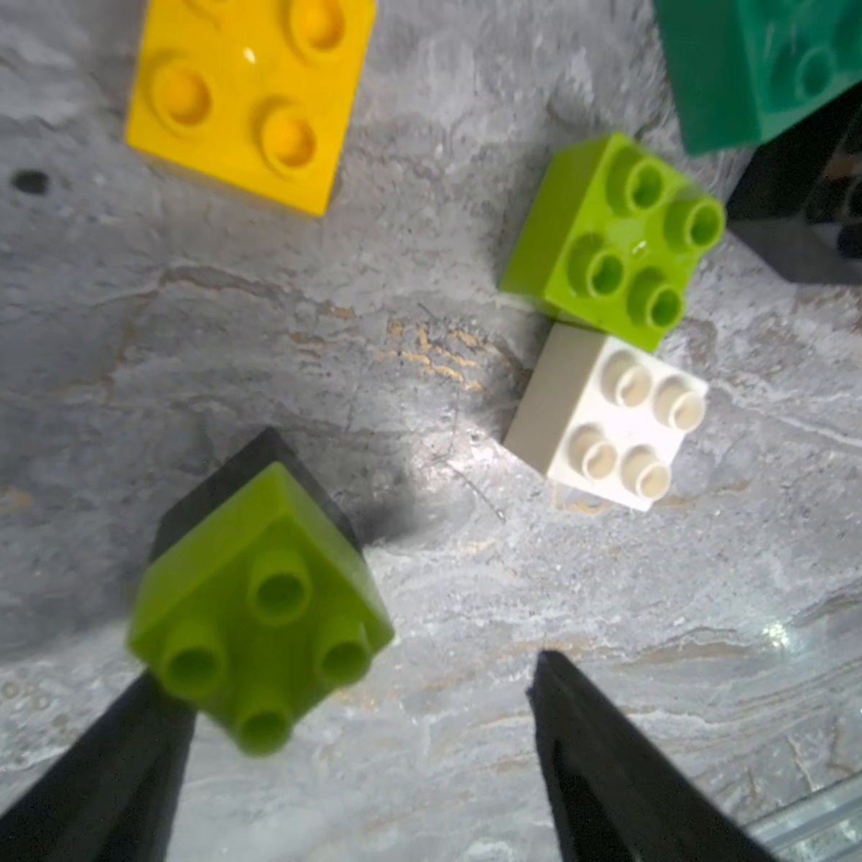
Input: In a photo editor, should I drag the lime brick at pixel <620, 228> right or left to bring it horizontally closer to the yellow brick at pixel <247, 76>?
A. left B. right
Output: A
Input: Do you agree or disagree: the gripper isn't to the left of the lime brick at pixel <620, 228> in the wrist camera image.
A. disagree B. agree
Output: A
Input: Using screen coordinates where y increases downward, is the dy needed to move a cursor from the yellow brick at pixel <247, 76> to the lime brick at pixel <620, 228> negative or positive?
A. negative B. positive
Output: B
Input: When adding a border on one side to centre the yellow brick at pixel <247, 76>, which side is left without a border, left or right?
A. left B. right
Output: B
